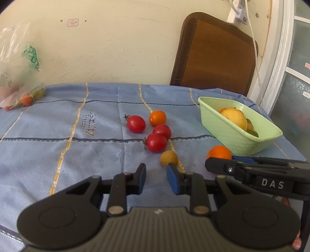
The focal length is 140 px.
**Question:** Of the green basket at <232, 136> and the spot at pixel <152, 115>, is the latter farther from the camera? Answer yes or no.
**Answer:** yes

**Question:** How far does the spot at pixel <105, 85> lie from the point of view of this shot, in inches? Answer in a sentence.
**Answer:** The depth of the spot at pixel <105, 85> is 15.1 inches.

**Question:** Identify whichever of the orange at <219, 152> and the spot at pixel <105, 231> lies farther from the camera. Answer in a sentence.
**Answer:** Measured from the camera, the farther of the orange at <219, 152> and the spot at pixel <105, 231> is the orange at <219, 152>.

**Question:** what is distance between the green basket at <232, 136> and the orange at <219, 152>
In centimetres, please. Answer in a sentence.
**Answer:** Going straight from the green basket at <232, 136> to the orange at <219, 152> covers 6.7 centimetres.

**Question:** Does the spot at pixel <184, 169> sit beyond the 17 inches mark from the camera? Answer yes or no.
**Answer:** no

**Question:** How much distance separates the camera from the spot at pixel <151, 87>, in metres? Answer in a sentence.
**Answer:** From where the picture was taken, the spot at pixel <151, 87> is about 0.433 metres away.

